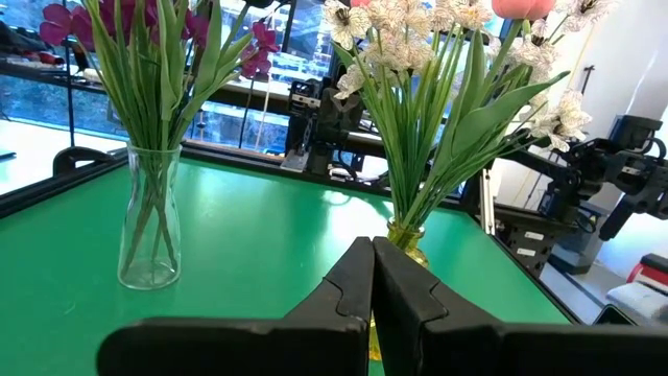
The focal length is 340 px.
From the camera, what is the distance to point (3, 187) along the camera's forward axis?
42.8 cm

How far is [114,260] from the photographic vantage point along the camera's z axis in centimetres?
36.4

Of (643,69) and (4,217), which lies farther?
(643,69)

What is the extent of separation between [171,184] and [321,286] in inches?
11.71

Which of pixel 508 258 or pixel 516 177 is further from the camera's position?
pixel 516 177

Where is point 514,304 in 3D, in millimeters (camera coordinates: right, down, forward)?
(239, 152, 454)

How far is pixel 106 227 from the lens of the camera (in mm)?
422

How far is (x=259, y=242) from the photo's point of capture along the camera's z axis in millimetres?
464

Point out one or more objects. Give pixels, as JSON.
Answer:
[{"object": "clear glass vase", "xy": [149, 214]}]

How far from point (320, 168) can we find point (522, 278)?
1.466 ft

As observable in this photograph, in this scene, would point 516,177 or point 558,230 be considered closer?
point 558,230

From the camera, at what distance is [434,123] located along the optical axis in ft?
0.843

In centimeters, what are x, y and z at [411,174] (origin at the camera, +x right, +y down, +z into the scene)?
(6.0, -1.4, 27.3)

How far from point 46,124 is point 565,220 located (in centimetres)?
349.2

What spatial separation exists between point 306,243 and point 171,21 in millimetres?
323

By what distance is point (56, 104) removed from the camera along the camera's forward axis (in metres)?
2.613

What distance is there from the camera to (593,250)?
284.3 centimetres

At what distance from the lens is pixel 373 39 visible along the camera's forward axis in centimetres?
24.9
